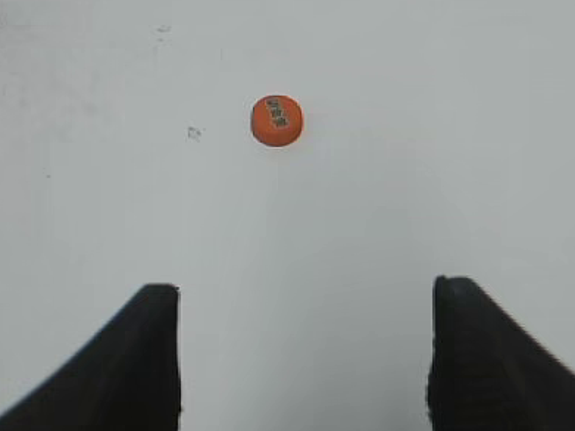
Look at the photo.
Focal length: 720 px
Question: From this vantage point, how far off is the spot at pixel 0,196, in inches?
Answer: From where the picture was taken, the spot at pixel 0,196 is about 14.9 in away.

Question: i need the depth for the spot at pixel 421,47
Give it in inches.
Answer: From where the picture was taken, the spot at pixel 421,47 is about 17.5 in away.

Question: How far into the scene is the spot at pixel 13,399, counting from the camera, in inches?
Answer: The camera sees the spot at pixel 13,399 at a depth of 12.8 in.

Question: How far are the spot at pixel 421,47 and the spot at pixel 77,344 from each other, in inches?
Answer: The spot at pixel 421,47 and the spot at pixel 77,344 sit about 10.4 in from each other.

